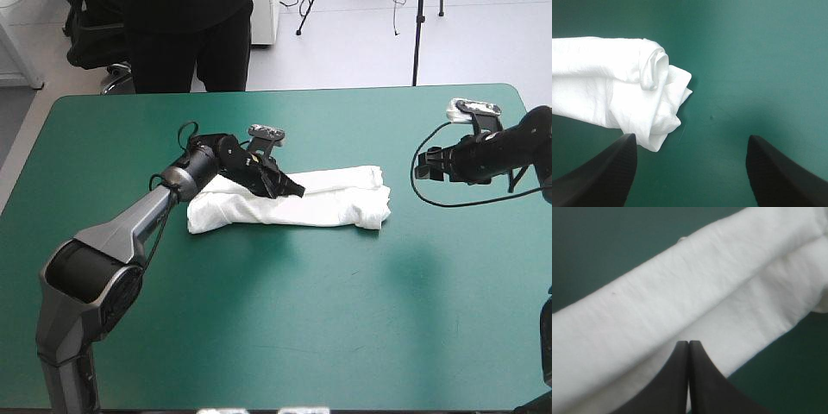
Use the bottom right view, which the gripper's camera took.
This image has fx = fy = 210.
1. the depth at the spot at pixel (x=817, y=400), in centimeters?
21.2
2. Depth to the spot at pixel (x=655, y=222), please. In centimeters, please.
19.2
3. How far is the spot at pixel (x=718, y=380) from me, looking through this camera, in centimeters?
7.7
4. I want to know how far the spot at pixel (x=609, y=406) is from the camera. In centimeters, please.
15.8
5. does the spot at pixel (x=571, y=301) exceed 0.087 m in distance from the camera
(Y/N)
Y
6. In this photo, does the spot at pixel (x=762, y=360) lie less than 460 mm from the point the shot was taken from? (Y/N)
Y
